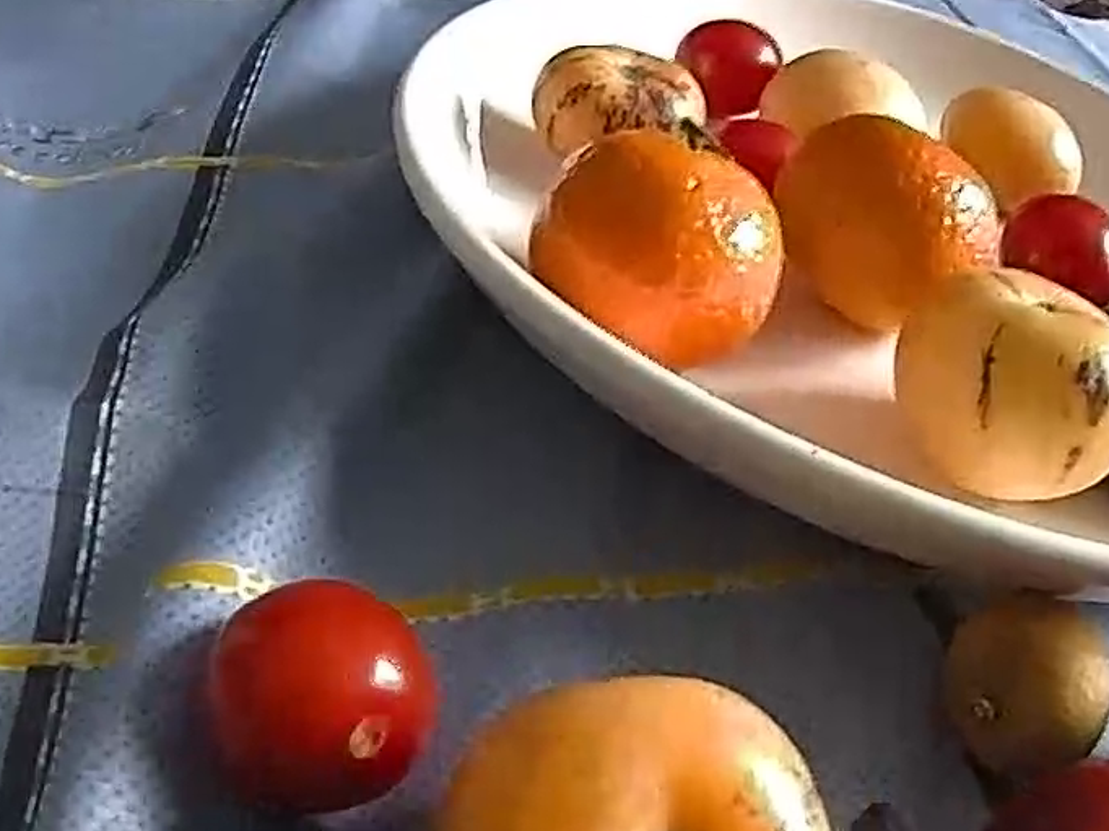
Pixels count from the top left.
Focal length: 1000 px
Query: If this photo were flipped left-to-right, would the mandarin at (x=661, y=238) appear to the right or left of the cherry tomato at (x=317, y=678)?
1: left
2: right
Result: 1
Query: If the mandarin at (x=661, y=238)'s image x-coordinate (increasing rightward) were mistakenly reported using the cherry tomato at (x=317, y=678)'s, would the value be too small or too large?
1: too large
2: too small
Result: 2
Query: Pushing the white plate at (x=831, y=474) from its right side in the image, would it travel toward the edge or the middle of the photo?
1: the edge
2: the middle
Result: 2
Query: To drag the white plate at (x=831, y=474) away from the centre of the photo, which way should it be pulled, right or left?
1: left
2: right
Result: 2
